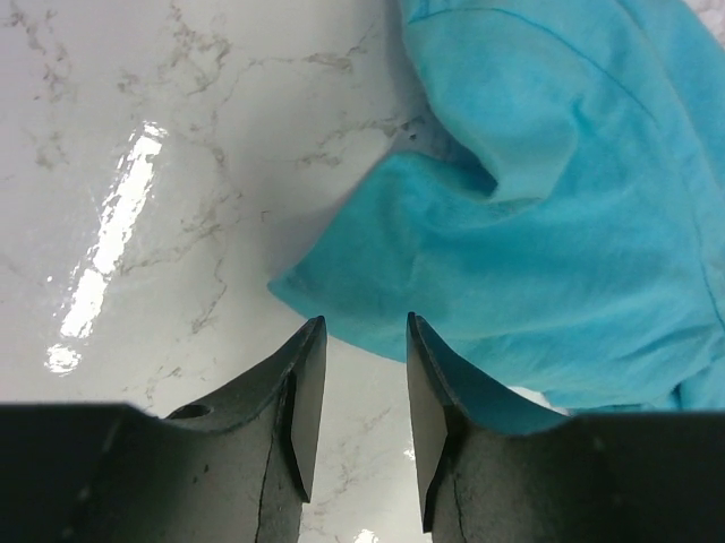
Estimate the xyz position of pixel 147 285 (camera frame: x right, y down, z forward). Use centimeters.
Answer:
(-7.6, 0.4, 15.1)

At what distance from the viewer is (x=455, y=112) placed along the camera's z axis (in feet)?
0.451

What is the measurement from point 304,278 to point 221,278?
0.029 meters

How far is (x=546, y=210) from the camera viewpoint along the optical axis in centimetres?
17.4

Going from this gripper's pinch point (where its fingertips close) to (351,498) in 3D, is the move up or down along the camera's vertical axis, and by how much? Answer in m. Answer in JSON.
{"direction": "down", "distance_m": 0.083}

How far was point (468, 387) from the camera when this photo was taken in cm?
8.7

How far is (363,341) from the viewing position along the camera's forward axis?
0.175 metres

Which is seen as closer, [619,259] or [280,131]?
[280,131]

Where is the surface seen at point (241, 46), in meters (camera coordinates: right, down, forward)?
(-0.041, -0.074, 0.143)

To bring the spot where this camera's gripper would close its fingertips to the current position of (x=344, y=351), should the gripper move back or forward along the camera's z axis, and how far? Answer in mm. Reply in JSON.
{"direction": "forward", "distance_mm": 31}

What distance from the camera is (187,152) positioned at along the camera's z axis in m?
0.146

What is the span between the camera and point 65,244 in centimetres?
14.1

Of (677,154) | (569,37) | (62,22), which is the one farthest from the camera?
(677,154)

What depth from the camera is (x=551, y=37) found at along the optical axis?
0.146 meters

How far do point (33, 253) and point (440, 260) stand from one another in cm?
13.7

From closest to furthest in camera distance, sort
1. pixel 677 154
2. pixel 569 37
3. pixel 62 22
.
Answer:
pixel 62 22 < pixel 569 37 < pixel 677 154

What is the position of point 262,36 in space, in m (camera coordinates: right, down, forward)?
(-0.035, -0.078, 0.145)

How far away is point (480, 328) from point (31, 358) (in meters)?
0.158

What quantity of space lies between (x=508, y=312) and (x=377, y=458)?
0.087 meters

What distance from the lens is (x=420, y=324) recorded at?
0.133 m

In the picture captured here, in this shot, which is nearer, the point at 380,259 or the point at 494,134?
the point at 494,134

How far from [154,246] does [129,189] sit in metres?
0.020

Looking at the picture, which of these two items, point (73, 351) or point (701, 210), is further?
point (701, 210)

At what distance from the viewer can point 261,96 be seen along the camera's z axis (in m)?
0.149

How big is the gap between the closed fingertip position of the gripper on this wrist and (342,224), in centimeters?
4.1

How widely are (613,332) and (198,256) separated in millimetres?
170

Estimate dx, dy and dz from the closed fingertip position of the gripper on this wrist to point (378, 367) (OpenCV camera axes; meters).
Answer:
(0.006, 0.021, 0.037)
